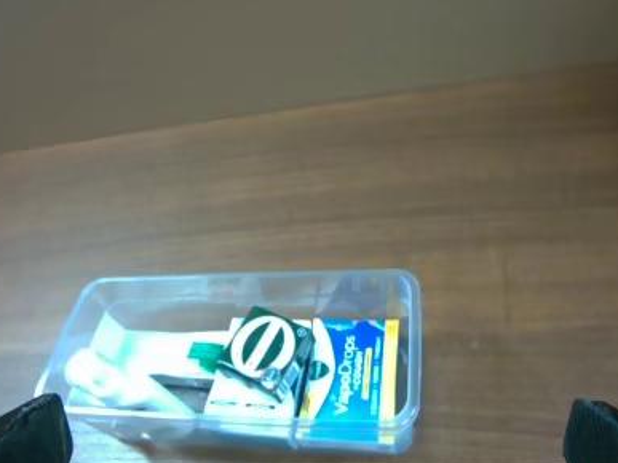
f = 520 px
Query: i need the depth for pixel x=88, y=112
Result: 80.1 centimetres
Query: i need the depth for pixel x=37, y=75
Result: 75.6 centimetres
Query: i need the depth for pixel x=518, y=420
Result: 42.1 centimetres
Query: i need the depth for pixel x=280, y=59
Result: 70.6 centimetres
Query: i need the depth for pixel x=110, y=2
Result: 66.0 centimetres
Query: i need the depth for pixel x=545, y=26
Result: 63.8 centimetres
